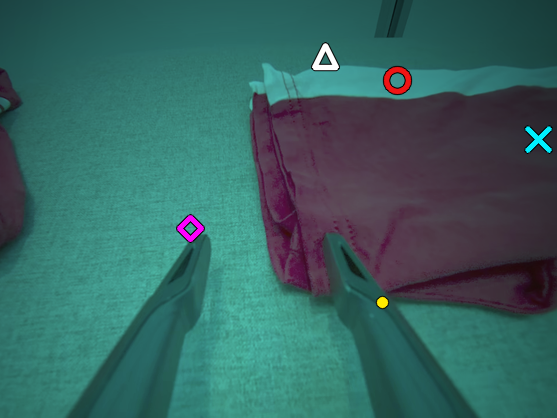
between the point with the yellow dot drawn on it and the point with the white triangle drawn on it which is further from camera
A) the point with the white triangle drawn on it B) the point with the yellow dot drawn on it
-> A
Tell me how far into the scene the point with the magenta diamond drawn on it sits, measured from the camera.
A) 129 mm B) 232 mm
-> A
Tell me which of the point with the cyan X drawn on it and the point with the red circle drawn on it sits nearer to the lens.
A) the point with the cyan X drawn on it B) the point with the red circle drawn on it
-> A
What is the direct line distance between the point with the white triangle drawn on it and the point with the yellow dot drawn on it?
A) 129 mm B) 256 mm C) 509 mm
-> B
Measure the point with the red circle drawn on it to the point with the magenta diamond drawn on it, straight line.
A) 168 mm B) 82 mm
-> A
